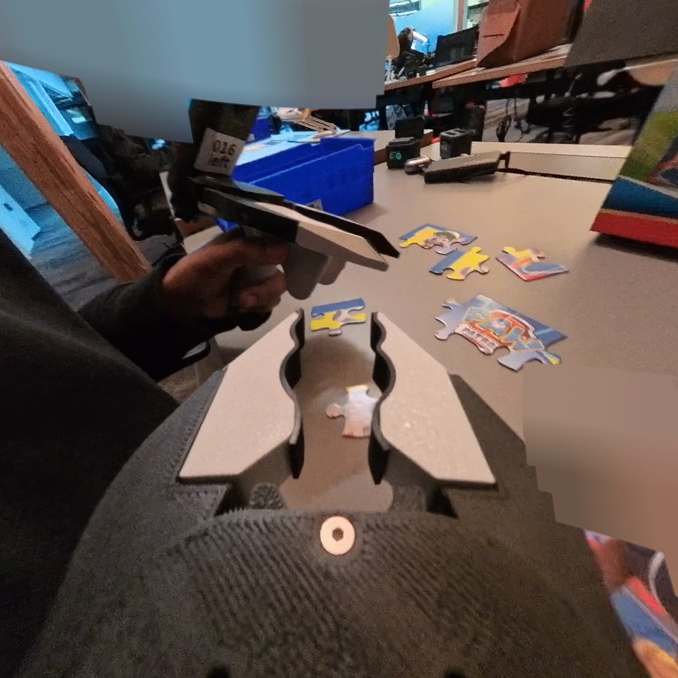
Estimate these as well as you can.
distance between pixel (231,152) and pixel (480,158) (centimetres) = 50
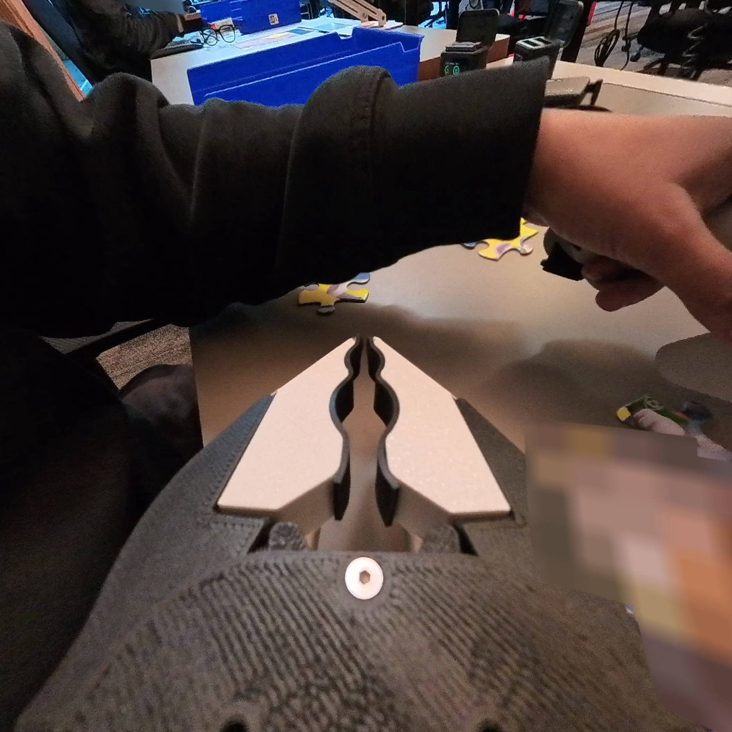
distance between pixel (284,109) and pixel (645,262) (centimetres) = 20
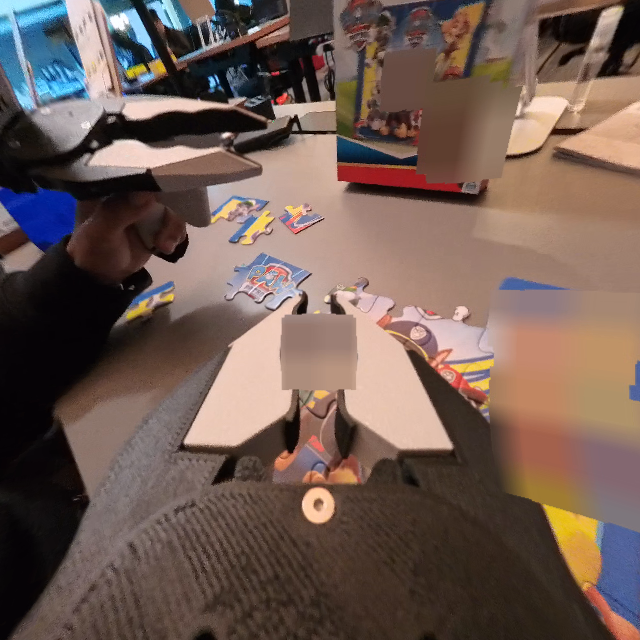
distance between pixel (471,47) and pixel (332,16) (centimetres) = 22
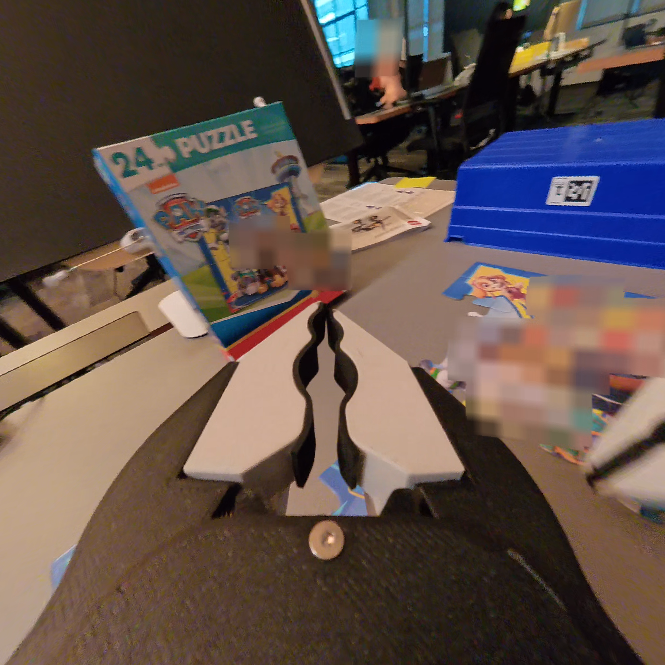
distance between pixel (481,126) and pixel (179,285) (centimetres) = 262
